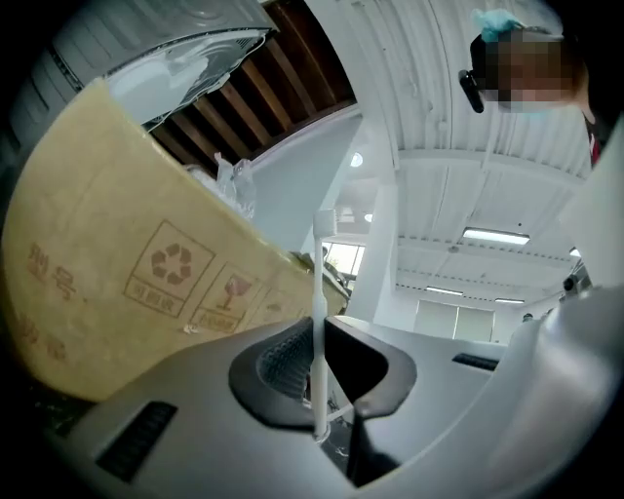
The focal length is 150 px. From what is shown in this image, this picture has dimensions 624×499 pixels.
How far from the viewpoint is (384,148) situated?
1289 mm

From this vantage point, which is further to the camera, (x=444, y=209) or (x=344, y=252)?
(x=344, y=252)

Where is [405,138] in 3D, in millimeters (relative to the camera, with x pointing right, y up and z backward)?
(1057, 1238, -1296)

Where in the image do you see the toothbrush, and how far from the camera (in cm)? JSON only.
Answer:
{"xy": [319, 291], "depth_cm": 11.2}

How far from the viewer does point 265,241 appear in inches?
5.95

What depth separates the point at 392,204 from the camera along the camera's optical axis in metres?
1.530

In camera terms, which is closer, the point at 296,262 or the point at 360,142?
the point at 296,262

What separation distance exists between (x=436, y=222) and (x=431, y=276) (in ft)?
8.717

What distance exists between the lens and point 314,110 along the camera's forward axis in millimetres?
1181

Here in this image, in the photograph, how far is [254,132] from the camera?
1.205 m

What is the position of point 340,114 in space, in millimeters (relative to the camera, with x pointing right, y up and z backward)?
(309, 1458, -1282)

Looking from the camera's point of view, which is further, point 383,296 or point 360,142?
point 383,296

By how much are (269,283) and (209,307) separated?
0.231 feet

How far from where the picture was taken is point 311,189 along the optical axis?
0.779 m

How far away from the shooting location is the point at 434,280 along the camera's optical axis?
3740 millimetres

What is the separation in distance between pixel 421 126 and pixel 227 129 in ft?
6.699

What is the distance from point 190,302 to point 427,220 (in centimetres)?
298.9

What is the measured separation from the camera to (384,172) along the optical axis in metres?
1.541
